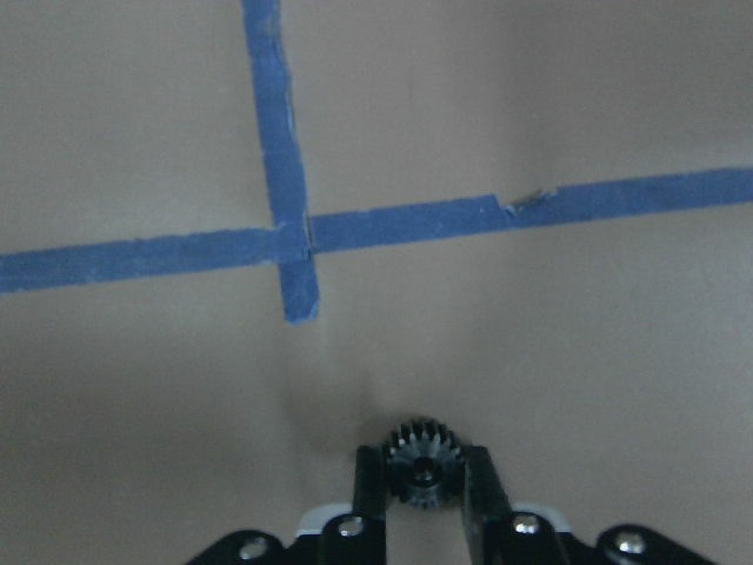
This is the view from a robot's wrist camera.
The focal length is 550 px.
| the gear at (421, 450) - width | 2.1 centimeters |
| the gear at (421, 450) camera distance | 14.8 centimeters |
